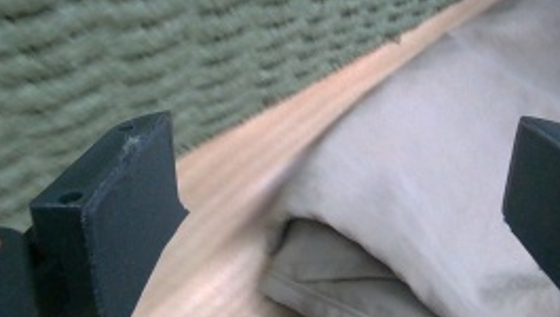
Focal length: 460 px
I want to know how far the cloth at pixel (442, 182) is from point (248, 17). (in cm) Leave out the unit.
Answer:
10.4
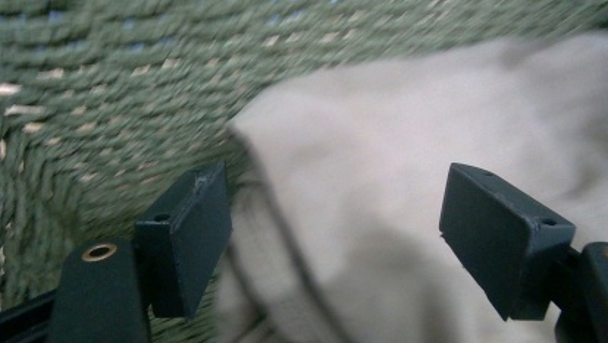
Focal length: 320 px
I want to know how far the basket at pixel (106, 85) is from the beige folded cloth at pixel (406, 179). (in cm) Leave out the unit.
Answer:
12.6
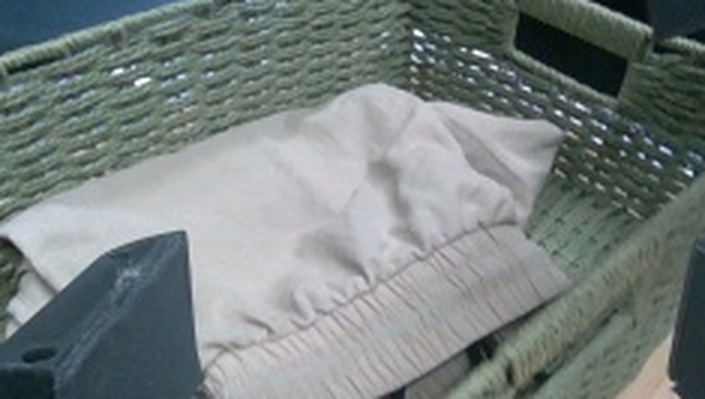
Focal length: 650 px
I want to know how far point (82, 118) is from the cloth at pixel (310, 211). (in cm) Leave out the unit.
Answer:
12.4
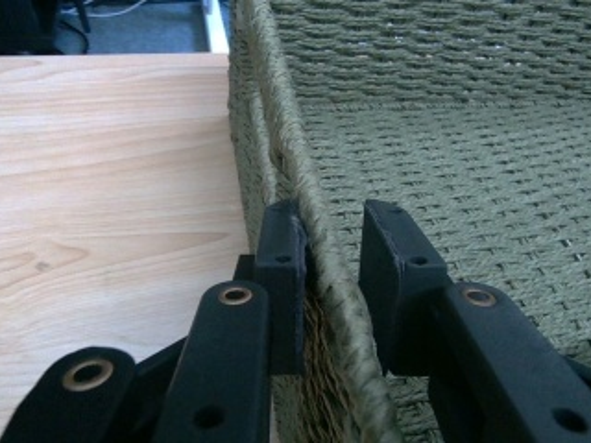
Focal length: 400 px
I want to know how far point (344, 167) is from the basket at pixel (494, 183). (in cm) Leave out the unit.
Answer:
9.6
